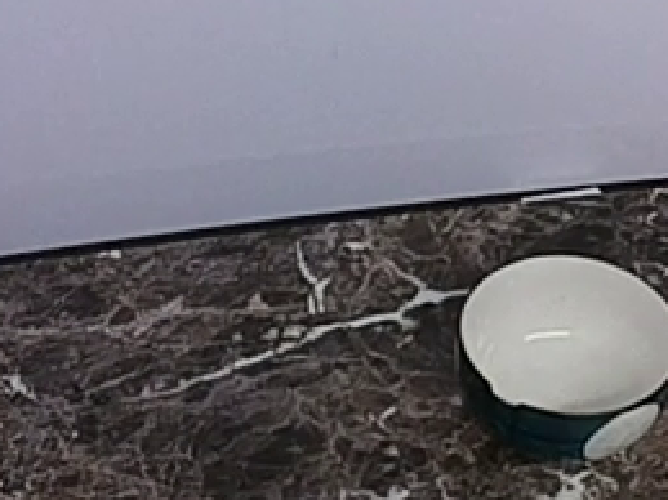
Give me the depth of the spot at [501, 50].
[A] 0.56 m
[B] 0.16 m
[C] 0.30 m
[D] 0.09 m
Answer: A
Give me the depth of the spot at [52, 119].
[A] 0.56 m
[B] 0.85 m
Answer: A
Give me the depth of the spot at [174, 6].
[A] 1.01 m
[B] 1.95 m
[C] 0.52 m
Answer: C
